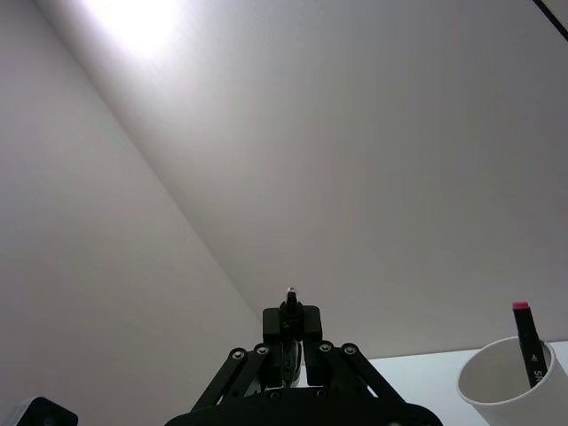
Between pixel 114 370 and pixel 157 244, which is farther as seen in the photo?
pixel 157 244

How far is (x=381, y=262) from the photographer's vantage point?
611mm

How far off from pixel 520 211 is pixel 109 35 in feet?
3.02

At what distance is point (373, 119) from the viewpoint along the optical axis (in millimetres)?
496

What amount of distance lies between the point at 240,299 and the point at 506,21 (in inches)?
33.50

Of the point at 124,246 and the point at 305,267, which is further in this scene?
the point at 124,246

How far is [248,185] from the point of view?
0.76 m

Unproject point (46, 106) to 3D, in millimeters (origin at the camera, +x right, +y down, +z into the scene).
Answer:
(-558, -256, 824)

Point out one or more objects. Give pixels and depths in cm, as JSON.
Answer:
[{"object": "pen holder", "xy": [506, 390], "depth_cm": 34.7}]

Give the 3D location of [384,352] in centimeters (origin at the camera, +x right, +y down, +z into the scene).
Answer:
(21.2, 28.4, 70.9)

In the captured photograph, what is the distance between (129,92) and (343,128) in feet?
2.11

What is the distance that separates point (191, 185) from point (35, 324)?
45.4 cm

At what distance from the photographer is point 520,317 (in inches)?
12.40

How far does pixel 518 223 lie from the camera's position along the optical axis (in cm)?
42.5

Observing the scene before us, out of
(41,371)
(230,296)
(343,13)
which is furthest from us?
(230,296)

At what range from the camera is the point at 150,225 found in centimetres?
89.2

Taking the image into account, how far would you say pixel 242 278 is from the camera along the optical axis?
987mm

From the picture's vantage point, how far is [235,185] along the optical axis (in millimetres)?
788
